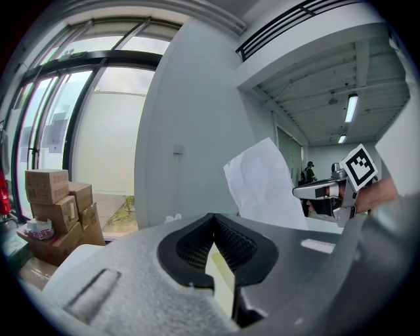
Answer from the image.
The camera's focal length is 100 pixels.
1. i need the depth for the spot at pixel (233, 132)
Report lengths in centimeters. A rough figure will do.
Close to 123 centimeters.
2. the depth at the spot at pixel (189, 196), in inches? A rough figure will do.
37 inches, roughly.
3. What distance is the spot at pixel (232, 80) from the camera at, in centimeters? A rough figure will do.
It's about 127 centimeters away.
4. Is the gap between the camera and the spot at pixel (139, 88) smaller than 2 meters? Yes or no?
yes
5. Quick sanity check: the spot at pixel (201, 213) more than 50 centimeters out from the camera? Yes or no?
yes
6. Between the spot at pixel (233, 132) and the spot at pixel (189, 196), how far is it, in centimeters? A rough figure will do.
Best guess: 92 centimeters.
